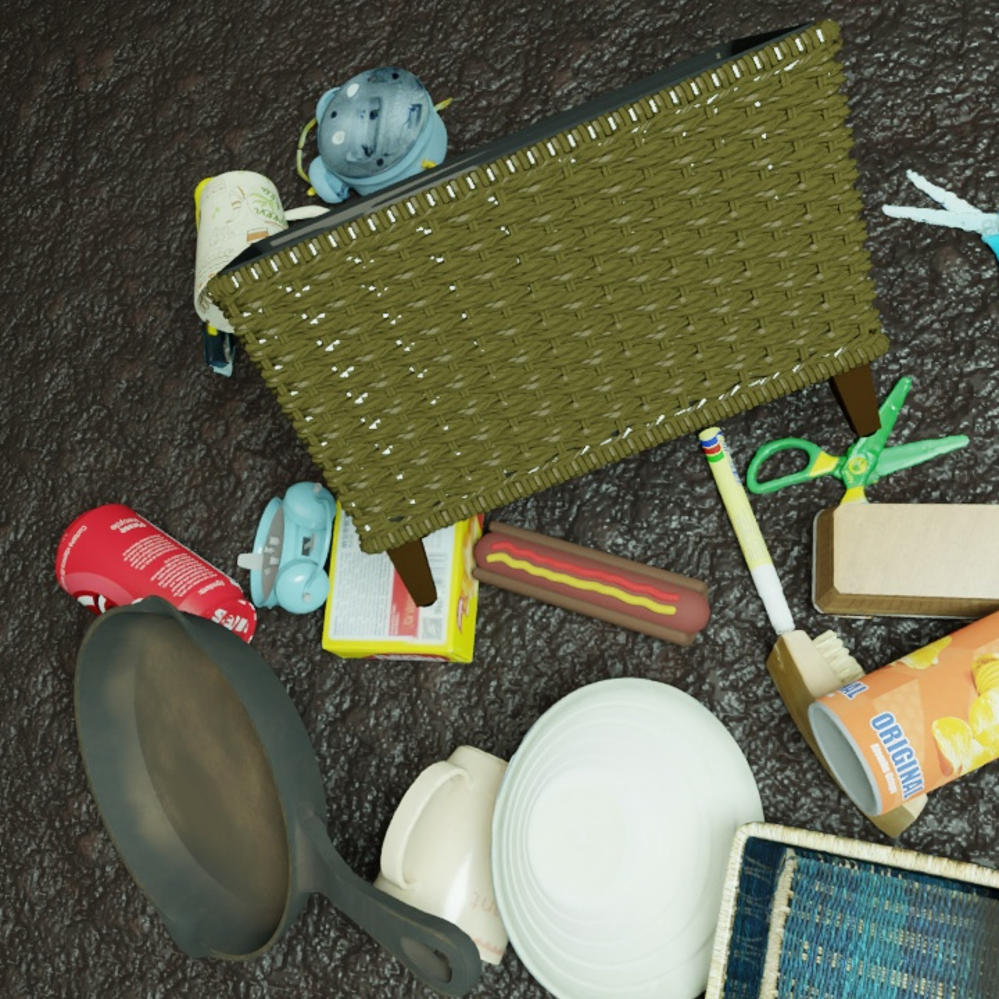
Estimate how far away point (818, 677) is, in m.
0.674
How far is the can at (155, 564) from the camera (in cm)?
88.7
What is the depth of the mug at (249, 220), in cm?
93.8
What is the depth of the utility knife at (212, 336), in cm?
97.7
